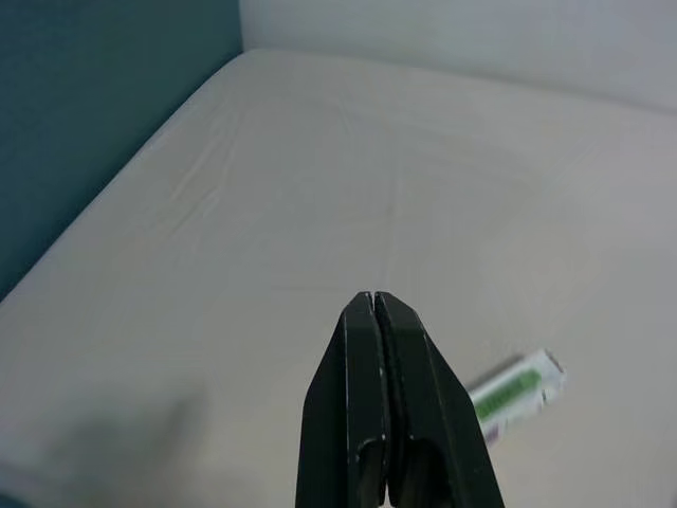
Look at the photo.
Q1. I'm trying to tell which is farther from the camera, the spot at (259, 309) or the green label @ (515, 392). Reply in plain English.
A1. I think the spot at (259, 309).

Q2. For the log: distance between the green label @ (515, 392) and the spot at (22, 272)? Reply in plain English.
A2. Looks like 57.9 cm.

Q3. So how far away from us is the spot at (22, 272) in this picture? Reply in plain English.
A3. It's 53.7 cm away.

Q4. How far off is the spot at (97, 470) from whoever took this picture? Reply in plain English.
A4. 38.0 cm, roughly.

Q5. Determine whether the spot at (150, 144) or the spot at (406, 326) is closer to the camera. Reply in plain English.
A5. The spot at (406, 326) is closest.

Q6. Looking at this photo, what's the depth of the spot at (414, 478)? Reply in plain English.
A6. 6.9 cm from the camera.

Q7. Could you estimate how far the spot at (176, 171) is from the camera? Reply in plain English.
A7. The spot at (176, 171) sits about 63.4 cm away.

